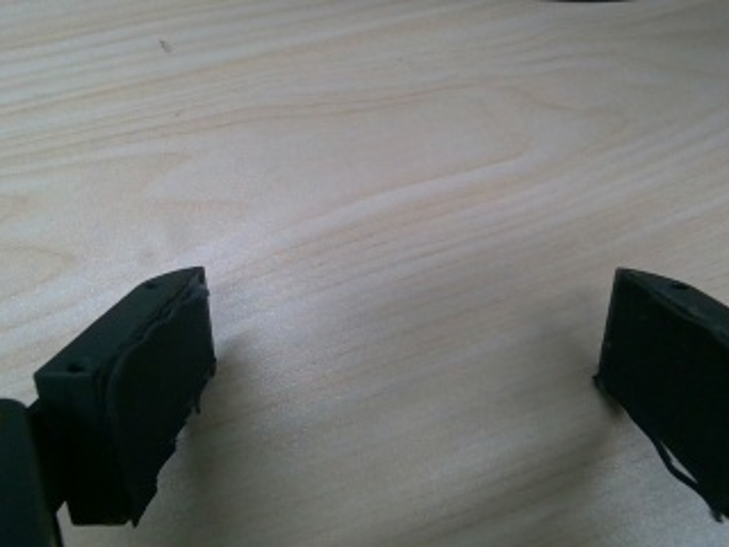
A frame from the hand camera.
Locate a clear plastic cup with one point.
no clear plastic cup in view
How far away does point (x=707, y=151) sit from the point where this was shot, in cm? Just the number.
14.0
